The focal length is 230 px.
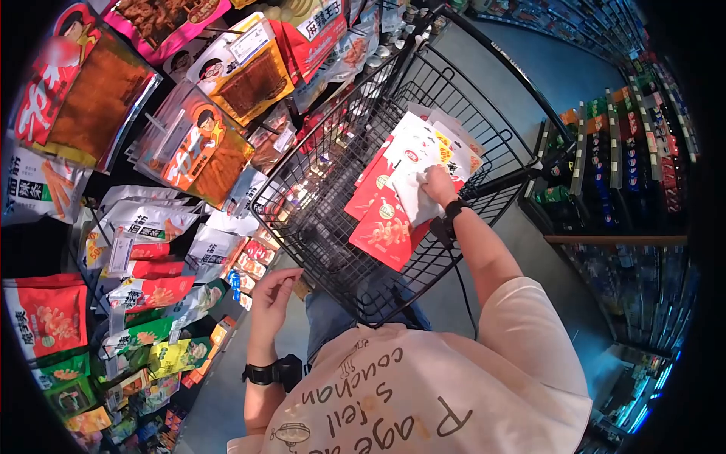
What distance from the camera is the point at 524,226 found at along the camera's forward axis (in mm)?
1381

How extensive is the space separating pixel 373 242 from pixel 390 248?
4.9cm

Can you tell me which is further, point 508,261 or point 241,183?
point 241,183

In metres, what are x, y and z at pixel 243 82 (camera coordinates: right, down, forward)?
(-0.220, -0.272, 0.379)

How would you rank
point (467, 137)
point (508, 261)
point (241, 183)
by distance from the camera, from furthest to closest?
point (241, 183), point (467, 137), point (508, 261)

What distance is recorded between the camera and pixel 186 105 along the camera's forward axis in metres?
0.289

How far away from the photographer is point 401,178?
1.879 feet

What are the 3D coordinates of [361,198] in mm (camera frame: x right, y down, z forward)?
(26, -45, 593)

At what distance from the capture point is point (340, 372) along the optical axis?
0.800 feet

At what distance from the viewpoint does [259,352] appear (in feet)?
0.930

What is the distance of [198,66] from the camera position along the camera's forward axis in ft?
0.851

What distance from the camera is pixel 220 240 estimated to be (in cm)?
70.4

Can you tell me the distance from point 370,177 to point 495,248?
14.42 inches

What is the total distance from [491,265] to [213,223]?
0.700m

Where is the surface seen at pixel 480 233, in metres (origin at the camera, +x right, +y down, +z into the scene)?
(0.206, 0.028, 0.330)

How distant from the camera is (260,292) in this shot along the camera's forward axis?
0.315 m

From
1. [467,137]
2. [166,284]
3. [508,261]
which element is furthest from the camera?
[467,137]

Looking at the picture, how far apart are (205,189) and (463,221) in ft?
1.681

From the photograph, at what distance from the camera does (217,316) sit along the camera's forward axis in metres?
1.041

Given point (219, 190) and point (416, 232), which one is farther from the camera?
point (416, 232)

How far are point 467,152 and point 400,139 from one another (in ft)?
0.609

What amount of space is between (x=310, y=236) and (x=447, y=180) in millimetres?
843

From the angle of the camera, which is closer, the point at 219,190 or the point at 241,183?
the point at 219,190
